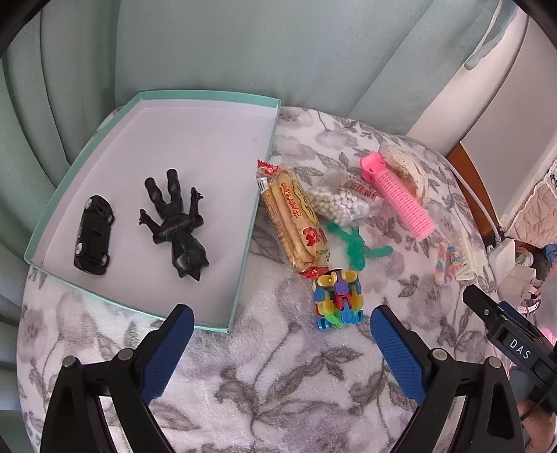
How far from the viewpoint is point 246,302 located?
0.168 m

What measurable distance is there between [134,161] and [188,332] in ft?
0.734

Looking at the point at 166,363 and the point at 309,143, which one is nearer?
the point at 166,363

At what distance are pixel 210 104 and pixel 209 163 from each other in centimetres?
12.5

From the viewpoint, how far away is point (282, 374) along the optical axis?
0.142m

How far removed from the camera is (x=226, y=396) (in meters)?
0.126

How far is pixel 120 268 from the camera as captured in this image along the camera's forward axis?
0.526 feet

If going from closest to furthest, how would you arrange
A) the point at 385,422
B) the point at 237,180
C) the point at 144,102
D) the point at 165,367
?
the point at 165,367 < the point at 385,422 < the point at 237,180 < the point at 144,102

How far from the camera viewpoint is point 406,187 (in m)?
0.206

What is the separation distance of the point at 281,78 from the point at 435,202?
0.289 meters

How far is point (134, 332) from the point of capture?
0.452ft

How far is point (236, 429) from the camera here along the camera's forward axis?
11.2cm

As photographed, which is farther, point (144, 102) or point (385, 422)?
point (144, 102)

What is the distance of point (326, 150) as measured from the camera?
0.932 ft

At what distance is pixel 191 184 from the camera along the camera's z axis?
0.712 ft

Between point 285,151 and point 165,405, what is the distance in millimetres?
287

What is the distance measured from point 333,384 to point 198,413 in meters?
0.107

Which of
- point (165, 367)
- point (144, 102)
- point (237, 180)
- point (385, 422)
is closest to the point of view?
point (165, 367)

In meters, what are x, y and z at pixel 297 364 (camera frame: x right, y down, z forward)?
(0.014, 0.104, 0.148)

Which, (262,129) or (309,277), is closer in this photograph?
(309,277)

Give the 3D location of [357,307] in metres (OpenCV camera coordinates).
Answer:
(0.058, 0.059, 0.152)

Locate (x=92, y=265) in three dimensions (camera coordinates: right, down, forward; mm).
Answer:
(-153, 28, 137)

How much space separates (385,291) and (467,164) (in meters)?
0.343
